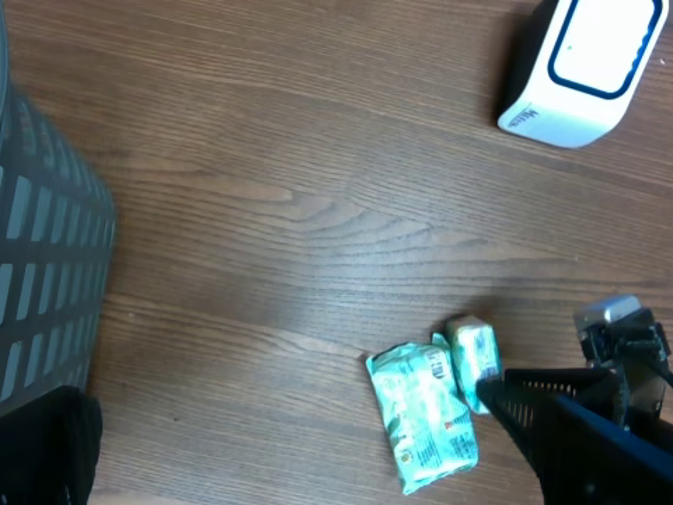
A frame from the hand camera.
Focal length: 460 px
<question>If you measured the packet at pixel (425, 414) with a tape, what would you get along its longest side?
(A) 6 centimeters (B) 11 centimeters</question>
<answer>B</answer>
<question>the packet at pixel (425, 414), width
(A) 7 centimeters (B) 4 centimeters</question>
<answer>A</answer>
<question>Camera distance of the packet at pixel (425, 414)?
(A) 178 centimeters (B) 39 centimeters (C) 83 centimeters</question>
<answer>B</answer>
